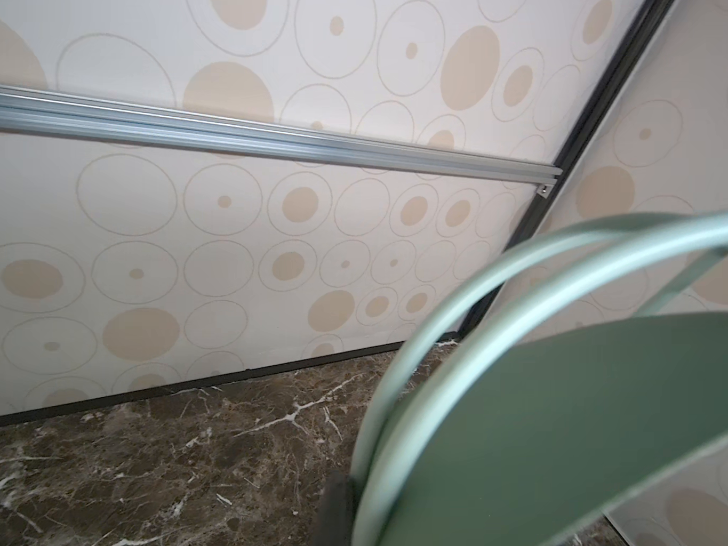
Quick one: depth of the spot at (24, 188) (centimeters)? 38.8 cm
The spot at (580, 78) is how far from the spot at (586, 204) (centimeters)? 21.8 cm
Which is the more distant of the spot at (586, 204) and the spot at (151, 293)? the spot at (586, 204)
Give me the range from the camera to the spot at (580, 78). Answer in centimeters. 65.8 cm
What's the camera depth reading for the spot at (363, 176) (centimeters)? 57.7 cm
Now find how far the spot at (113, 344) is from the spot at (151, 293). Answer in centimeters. 10.5 cm
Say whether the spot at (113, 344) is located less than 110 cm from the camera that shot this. yes
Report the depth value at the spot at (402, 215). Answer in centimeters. 66.3 cm
